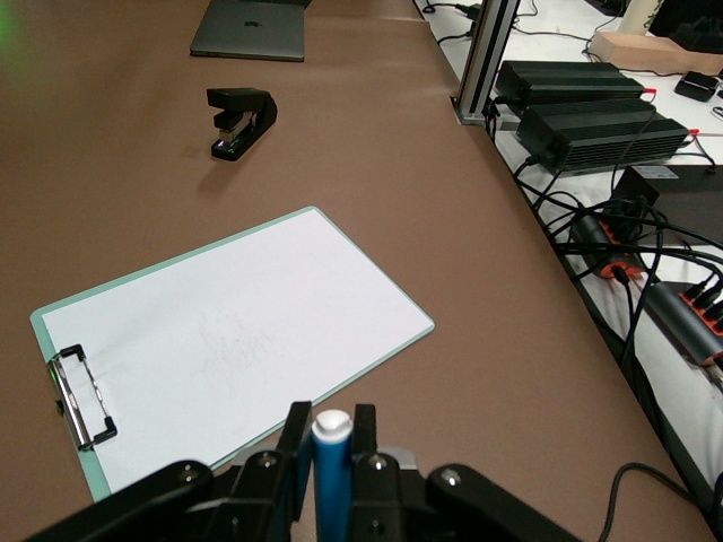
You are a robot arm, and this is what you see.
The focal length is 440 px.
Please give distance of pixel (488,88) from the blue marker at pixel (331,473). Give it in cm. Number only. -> 74.5
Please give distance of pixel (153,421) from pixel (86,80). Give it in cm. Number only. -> 63.0
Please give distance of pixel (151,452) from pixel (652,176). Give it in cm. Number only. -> 61.9
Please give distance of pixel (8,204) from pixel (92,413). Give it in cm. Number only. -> 30.7
